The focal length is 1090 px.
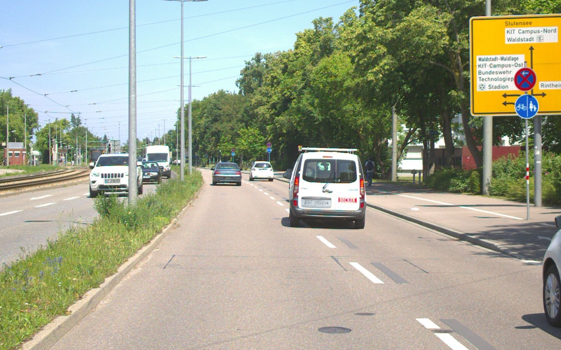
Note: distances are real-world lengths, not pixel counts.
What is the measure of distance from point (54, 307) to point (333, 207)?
14.7m

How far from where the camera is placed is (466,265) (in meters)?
16.0

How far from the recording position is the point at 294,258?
646 inches

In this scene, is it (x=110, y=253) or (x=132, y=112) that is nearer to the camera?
(x=110, y=253)

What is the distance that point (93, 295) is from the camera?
10.9 metres

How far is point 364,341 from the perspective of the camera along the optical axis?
9.02m

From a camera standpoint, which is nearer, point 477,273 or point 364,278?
point 364,278

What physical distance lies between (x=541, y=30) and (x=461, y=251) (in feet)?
49.8

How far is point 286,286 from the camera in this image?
42.0ft

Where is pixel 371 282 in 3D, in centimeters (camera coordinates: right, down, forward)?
(112, 131, 1336)

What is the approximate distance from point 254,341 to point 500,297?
13.2 ft

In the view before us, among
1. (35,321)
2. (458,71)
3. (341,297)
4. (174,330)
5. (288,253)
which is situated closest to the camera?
(35,321)

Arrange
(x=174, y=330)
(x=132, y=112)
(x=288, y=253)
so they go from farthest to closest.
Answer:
1. (x=132, y=112)
2. (x=288, y=253)
3. (x=174, y=330)

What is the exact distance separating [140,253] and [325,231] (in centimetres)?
826

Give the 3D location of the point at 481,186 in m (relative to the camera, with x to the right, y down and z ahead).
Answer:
(8.16, 0.46, 44.13)

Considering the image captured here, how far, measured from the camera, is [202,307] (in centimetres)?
1100

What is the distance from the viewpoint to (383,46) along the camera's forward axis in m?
45.2

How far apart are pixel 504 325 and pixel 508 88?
2335 centimetres

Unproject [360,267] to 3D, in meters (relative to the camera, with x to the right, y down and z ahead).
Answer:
(1.12, 1.28, 15.22)

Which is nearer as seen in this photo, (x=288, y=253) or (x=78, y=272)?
(x=78, y=272)

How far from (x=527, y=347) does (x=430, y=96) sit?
146 ft

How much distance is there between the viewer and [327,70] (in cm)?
7709

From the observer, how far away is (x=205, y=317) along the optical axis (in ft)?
33.8
